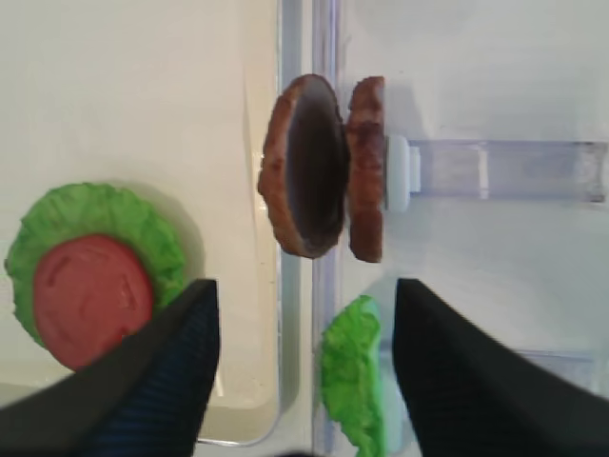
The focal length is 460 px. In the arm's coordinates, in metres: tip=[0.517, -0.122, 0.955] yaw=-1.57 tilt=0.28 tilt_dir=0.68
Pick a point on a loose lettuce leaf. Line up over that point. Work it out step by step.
Loose lettuce leaf: pixel (352, 380)
Spot straight below the gripper: (349, 219)
Error right in the picture ≈ 0.004 m
Error up in the picture ≈ -0.102 m
Picture right, in the arm's axes = (cos(yaw), sin(yaw)) = (cos(-1.57), sin(-1.57)) = (0.001, -1.000)
Picture up, in the arm's axes = (-sin(yaw), cos(yaw)) = (1.000, 0.001)
Move = error right × picture right + error up × picture up = 0.004 × (0.001, -1.000) + (-0.102) × (1.000, 0.001) = (-0.102, -0.004) m
New position = tip + move = (0.517, -0.122) + (-0.102, -0.004) = (0.415, -0.126) m
Distance to move = √((-0.102)² + (-0.004)²) = 0.102 m
Lined up before the move (within 0.02 m)? 0.102 ≥ 0.02, so no
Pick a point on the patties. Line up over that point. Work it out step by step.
Patties: pixel (319, 181)
Spot straight below the gripper: (349, 219)
Error right in the picture ≈ -0.013 m
Error up in the picture ≈ 0.024 m
Picture right, in the arm's axes = (cos(yaw), sin(yaw)) = (cos(-1.57), sin(-1.57)) = (0.001, -1.000)
Picture up, in the arm's axes = (-sin(yaw), cos(yaw)) = (1.000, 0.001)
Move = error right × picture right + error up × picture up = -0.013 × (0.001, -1.000) + 0.024 × (1.000, 0.001) = (0.024, 0.013) m
New position = tip + move = (0.517, -0.122) + (0.024, 0.013) = (0.541, -0.109) m
Distance to move = √(0.024² + 0.013²) = 0.027 m
Lined up before the move (within 0.02 m)? 0.027 ≥ 0.02, so no
